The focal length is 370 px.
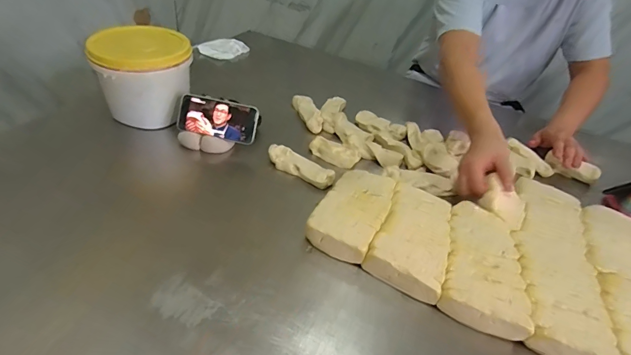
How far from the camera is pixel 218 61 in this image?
1.06 meters

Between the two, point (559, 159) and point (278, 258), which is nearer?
point (278, 258)

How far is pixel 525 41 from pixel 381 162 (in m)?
0.65

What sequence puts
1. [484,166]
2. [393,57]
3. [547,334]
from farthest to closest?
[393,57] > [484,166] > [547,334]

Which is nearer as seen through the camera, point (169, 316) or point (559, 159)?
point (169, 316)

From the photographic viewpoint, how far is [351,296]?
50.1cm

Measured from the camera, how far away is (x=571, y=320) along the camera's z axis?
0.46 m

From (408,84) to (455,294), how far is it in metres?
0.88

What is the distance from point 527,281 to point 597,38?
85.9 cm

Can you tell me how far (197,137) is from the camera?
71.4 cm

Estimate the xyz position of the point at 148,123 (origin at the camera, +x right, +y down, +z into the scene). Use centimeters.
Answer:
(-33.4, -10.9, 73.2)

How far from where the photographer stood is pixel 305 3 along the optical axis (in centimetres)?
160.5

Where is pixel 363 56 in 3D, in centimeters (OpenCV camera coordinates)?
(21.1, -53.4, 162.1)

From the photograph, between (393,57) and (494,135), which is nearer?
(494,135)

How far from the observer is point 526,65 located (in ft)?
3.58

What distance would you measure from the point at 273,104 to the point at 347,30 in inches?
34.90

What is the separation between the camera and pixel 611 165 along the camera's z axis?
1521 mm

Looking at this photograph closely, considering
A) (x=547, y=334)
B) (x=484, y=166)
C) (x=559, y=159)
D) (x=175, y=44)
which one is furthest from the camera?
(x=559, y=159)

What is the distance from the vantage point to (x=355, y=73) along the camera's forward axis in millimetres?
1261

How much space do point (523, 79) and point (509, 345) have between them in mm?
915

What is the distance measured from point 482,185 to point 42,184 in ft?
2.43

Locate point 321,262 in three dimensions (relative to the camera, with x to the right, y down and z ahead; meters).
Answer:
(0.008, 0.125, 0.541)

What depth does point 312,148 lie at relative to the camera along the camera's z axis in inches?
29.87
